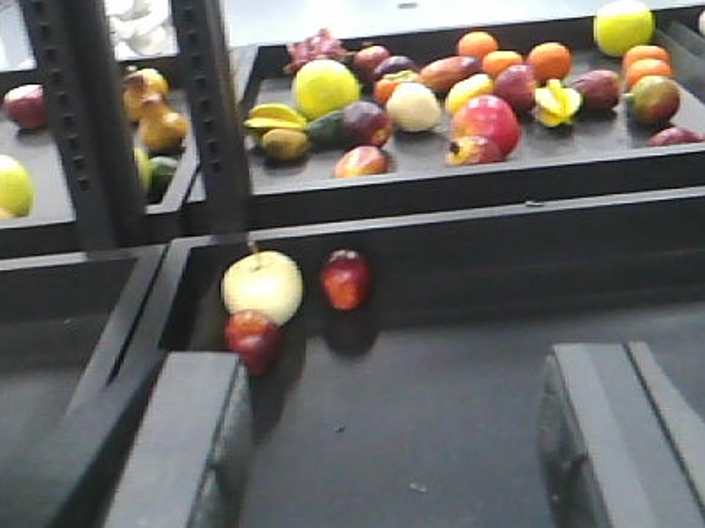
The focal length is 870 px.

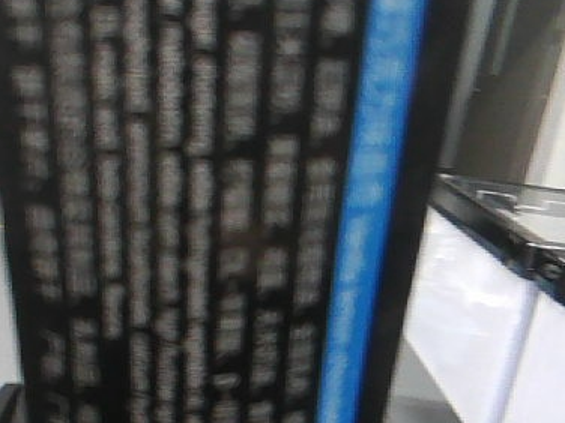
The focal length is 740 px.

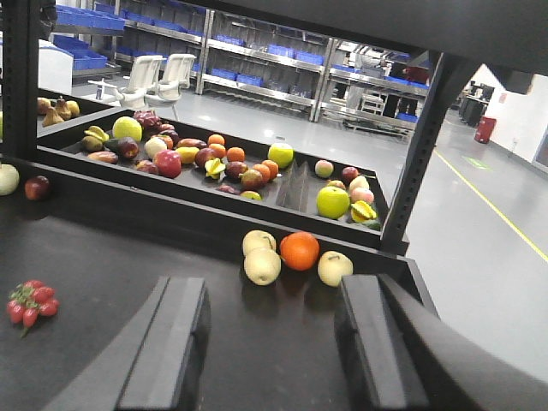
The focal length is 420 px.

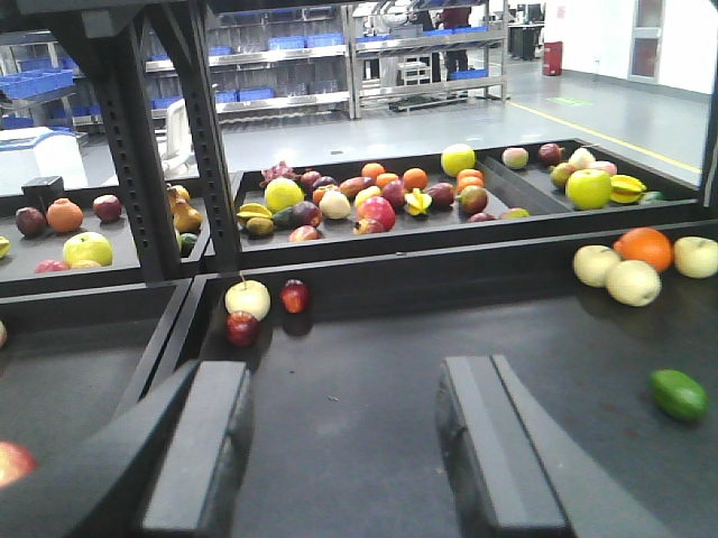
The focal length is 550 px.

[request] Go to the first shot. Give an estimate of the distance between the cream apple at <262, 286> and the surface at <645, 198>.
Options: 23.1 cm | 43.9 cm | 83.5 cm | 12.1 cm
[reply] 43.9 cm
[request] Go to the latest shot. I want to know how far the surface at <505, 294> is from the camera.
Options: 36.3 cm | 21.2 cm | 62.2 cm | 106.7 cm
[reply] 106.7 cm
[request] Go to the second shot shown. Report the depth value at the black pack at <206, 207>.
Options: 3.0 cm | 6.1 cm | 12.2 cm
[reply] 6.1 cm
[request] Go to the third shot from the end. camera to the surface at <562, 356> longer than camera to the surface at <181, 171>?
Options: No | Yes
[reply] Yes
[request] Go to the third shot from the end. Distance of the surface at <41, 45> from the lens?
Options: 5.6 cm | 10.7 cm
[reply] 5.6 cm
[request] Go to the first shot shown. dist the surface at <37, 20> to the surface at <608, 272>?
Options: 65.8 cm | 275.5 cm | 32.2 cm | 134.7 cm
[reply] 65.8 cm
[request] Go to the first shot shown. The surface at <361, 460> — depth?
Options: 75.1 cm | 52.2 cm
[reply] 75.1 cm
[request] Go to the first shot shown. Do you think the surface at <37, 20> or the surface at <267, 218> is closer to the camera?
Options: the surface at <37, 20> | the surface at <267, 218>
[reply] the surface at <37, 20>
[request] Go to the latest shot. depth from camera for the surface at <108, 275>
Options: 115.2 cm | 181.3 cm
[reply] 115.2 cm
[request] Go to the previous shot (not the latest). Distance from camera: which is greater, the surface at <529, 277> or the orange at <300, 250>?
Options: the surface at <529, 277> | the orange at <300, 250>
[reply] the surface at <529, 277>
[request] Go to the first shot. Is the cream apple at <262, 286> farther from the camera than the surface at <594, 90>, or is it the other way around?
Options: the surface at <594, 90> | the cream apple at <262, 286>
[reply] the surface at <594, 90>
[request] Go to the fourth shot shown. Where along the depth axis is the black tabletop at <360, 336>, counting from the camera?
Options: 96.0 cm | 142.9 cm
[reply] 96.0 cm
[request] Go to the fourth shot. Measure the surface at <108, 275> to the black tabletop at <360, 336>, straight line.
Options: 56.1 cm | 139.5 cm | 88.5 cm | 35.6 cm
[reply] 56.1 cm
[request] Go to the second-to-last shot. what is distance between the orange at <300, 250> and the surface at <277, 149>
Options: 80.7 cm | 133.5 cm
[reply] 80.7 cm
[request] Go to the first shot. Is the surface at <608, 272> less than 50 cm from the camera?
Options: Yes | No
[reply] No
